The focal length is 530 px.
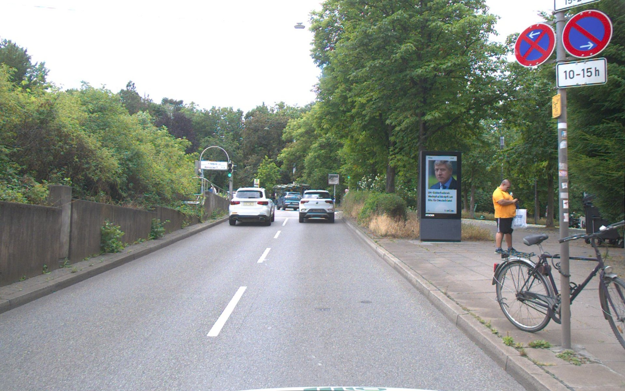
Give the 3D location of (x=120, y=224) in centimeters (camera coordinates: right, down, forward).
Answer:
(-462, 73, 1235)

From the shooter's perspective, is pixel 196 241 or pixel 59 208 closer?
pixel 59 208

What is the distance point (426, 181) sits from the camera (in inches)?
619

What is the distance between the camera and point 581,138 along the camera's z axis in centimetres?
971

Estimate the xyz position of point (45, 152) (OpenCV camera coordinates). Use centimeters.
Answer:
(-563, -78, 1087)

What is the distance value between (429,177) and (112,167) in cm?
894

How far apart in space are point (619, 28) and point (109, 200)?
468 inches

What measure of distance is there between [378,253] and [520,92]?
658 centimetres

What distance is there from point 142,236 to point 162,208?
212 centimetres

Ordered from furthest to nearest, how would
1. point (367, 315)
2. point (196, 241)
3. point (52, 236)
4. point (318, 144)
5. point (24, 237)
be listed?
point (318, 144), point (196, 241), point (52, 236), point (24, 237), point (367, 315)

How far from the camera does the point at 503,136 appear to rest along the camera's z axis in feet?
118

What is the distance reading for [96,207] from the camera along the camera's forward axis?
35.5 feet

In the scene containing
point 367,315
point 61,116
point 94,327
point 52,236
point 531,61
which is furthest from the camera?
point 61,116

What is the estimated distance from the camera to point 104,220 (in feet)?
37.1

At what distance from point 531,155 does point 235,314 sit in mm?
19418

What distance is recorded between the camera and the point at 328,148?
182ft

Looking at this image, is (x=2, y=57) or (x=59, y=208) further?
(x=59, y=208)

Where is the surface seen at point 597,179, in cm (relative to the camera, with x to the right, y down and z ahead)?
(465, -21, 872)

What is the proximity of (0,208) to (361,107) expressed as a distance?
1647 centimetres

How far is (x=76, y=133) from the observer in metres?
10.9

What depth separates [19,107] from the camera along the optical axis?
898 cm

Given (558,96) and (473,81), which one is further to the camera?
(473,81)

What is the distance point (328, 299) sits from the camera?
779 cm
